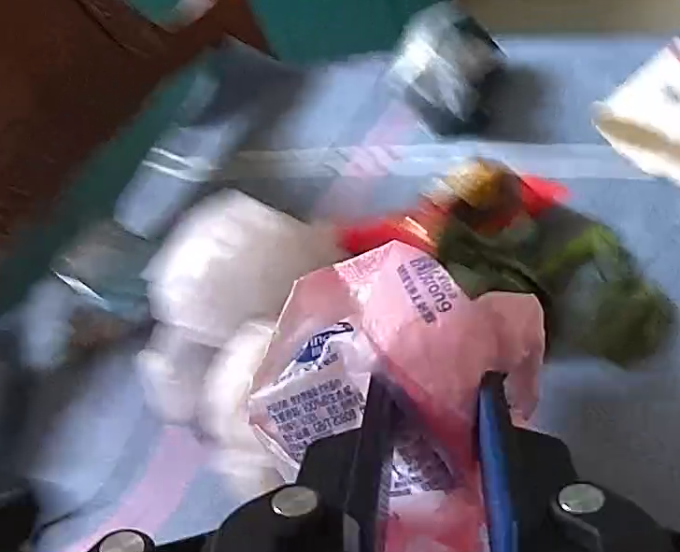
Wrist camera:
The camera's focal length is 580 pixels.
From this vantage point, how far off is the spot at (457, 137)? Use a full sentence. Seen from the camera, the spot at (457, 137) lies at a depth of 306mm.
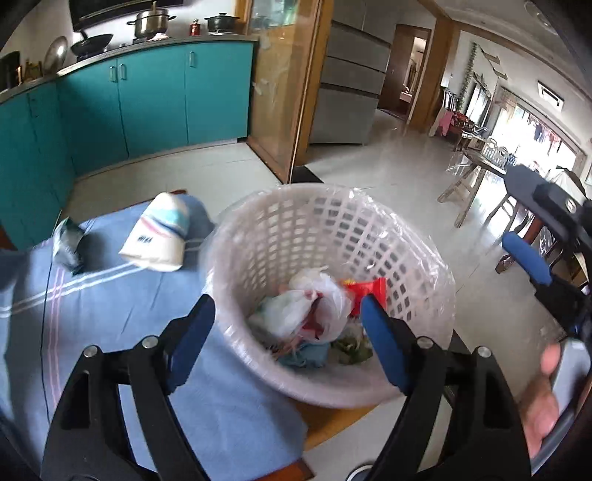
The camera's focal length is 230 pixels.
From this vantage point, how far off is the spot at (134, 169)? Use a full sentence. Seen from the camera, the spot at (134, 169) lies at a depth of 1139mm.
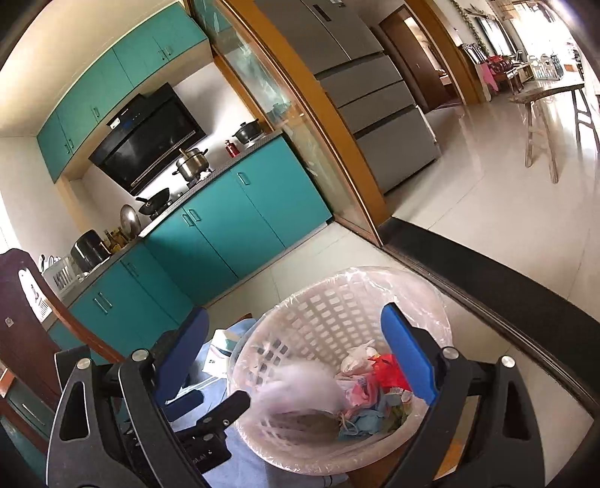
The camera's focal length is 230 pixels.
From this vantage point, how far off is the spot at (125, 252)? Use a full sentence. Seen from the camera, the spot at (125, 252) lies at a depth of 1158mm.
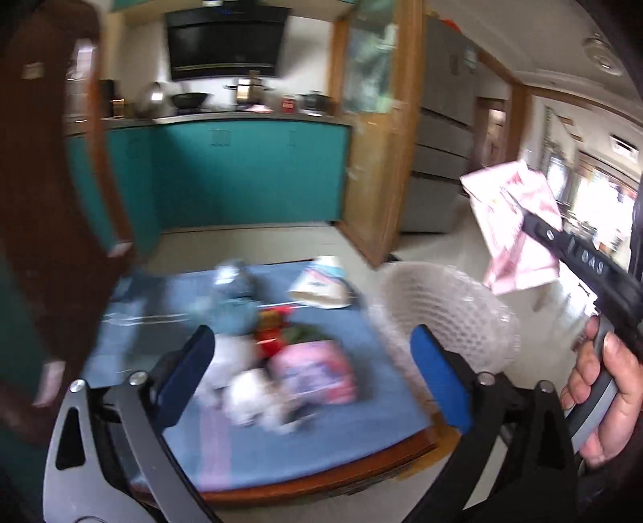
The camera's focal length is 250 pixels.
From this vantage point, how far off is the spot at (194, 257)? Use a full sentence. Seen from the camera, the spot at (194, 257) lies at a depth of 1274mm.
